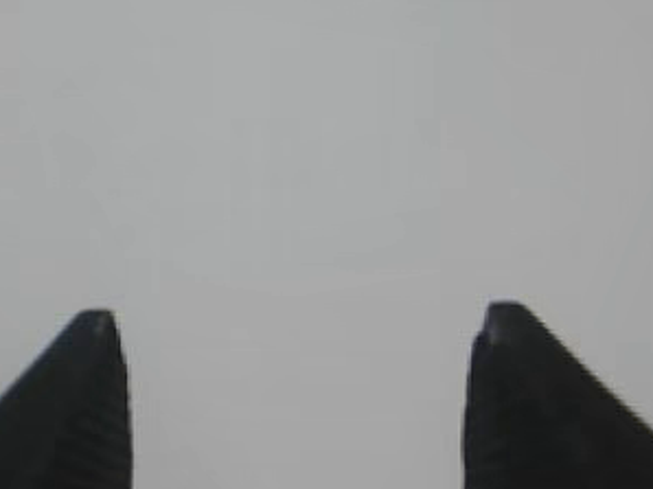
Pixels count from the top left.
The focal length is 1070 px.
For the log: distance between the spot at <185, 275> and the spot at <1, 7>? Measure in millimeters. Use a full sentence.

As the crow flies, the spot at <185, 275> to the spot at <1, 7> is 144mm.

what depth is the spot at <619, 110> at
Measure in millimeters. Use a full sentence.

The picture puts the spot at <619, 110> at a depth of 426mm.

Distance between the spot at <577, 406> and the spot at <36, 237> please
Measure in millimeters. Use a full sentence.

As the crow flies, the spot at <577, 406> to the spot at <36, 237> is 309mm.

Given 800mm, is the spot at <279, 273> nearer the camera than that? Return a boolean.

True

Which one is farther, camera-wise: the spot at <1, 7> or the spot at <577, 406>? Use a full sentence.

Between the spot at <1, 7> and the spot at <577, 406>, the greater distance from the camera belongs to the spot at <1, 7>.

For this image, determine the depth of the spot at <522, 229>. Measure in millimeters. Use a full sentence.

In camera coordinates, the spot at <522, 229> has a depth of 396mm.

